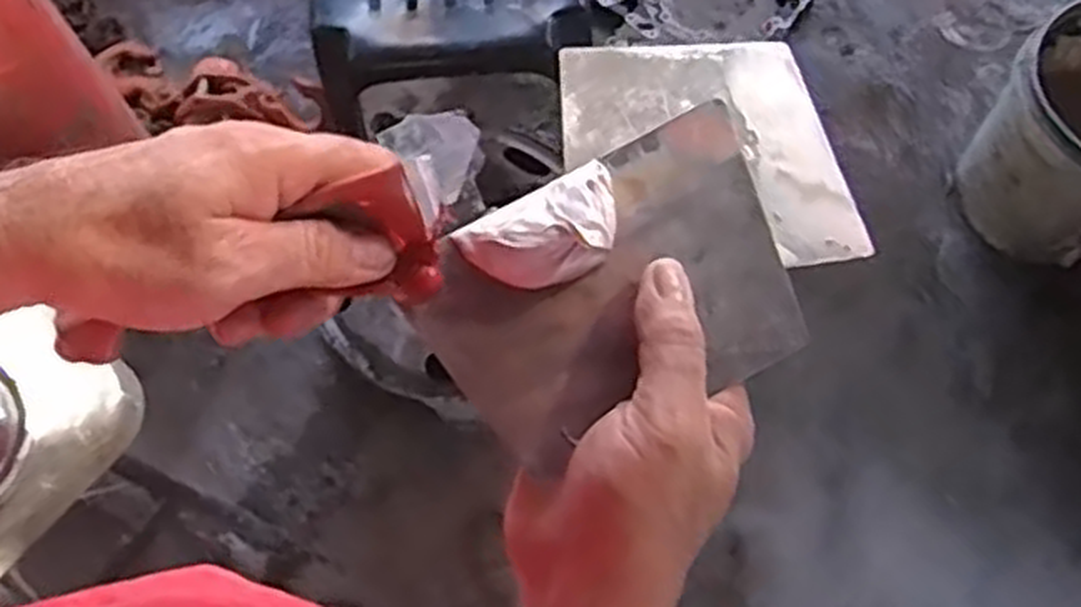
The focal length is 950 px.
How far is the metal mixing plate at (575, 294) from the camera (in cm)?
35.7
